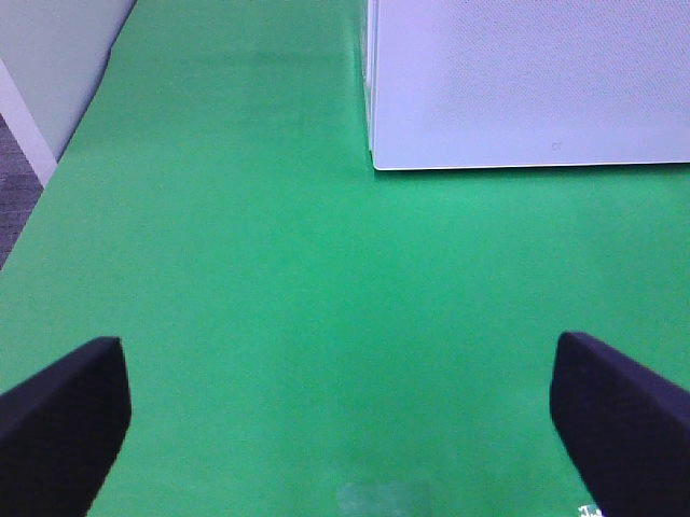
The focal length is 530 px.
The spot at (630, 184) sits five hundred five millimetres from the camera.
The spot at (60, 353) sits four hundred seven millimetres from the camera.
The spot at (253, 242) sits four hundred seventy-seven millimetres from the camera.
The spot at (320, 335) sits four hundred seven millimetres from the camera.
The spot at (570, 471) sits three hundred thirty-three millimetres from the camera.
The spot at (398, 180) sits five hundred twenty-four millimetres from the camera.
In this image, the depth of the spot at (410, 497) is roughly three hundred twenty-six millimetres.
